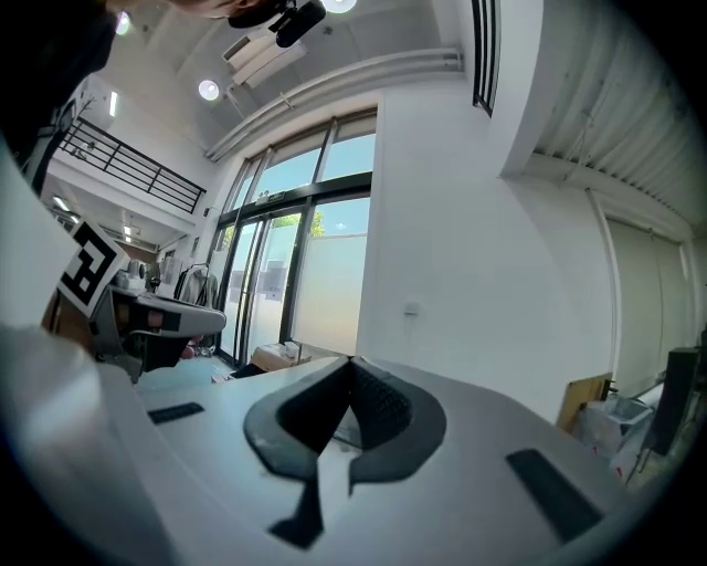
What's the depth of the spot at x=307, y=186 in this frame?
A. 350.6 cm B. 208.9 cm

B

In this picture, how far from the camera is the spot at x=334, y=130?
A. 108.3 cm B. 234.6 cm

B

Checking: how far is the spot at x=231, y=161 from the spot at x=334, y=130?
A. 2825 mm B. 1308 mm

A

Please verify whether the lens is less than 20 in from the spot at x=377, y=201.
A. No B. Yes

A

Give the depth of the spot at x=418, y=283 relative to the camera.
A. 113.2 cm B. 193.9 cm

A

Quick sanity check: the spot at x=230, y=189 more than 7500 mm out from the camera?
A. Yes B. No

B

